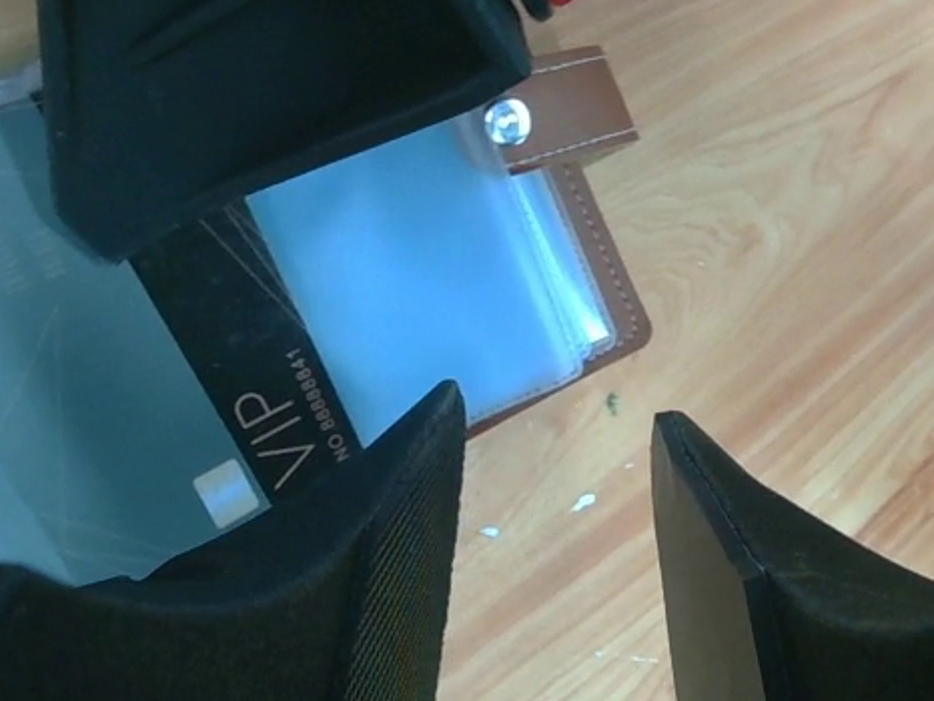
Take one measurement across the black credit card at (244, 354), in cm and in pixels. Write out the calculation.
True size ≈ 2.1 cm
Opposite edges: (199, 381), (303, 321)
Apparent size = √((303 − 199)² + (381 − 321)²) = 120 px
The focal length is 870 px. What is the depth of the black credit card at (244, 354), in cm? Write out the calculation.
Distance from the camera = focal length × true size / apparent size = 870 × 2.1 / 120 = 15.2 cm
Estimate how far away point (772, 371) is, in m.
0.248
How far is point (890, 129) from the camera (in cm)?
27.0
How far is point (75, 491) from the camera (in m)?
0.144
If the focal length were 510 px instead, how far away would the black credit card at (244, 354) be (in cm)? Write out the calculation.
Distance from the camera = focal length × true size / apparent size = 510 × 2.1 / 120 = 8.9 cm
